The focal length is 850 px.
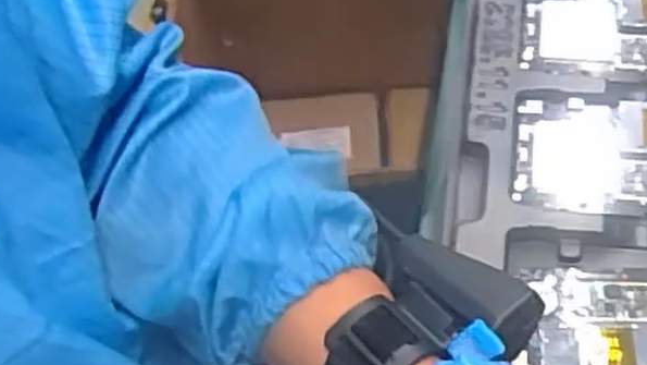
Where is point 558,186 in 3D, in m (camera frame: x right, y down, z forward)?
(0.123, 0.002, 0.433)

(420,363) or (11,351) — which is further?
(420,363)

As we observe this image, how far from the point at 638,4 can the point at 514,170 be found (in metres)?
0.134

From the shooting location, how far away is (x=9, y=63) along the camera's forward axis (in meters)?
0.310

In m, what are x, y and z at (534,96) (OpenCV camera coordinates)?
(0.116, -0.048, 0.461)

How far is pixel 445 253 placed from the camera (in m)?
0.378

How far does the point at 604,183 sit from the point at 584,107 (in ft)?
0.157

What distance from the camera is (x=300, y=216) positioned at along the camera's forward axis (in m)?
0.364

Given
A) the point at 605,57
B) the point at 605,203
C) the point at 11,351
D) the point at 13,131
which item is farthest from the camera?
the point at 605,57

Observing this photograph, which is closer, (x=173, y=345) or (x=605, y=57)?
(x=173, y=345)

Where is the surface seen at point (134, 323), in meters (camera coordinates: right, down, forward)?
(-0.082, 0.062, 0.393)

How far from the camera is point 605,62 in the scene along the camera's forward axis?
0.466m

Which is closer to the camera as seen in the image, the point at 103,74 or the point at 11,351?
the point at 11,351

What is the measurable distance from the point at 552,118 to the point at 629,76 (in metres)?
0.051

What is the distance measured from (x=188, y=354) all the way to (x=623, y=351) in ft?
0.651

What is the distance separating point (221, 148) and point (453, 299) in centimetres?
13.0

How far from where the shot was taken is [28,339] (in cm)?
28.6

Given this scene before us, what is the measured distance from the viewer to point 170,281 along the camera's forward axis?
1.302 feet

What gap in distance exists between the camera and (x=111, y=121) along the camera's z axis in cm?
38.4

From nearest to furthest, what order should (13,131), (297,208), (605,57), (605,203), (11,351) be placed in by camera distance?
(11,351) < (13,131) < (297,208) < (605,203) < (605,57)

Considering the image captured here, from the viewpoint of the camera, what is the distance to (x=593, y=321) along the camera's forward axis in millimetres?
394

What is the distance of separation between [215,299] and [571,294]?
172 mm

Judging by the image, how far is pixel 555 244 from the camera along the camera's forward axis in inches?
16.54
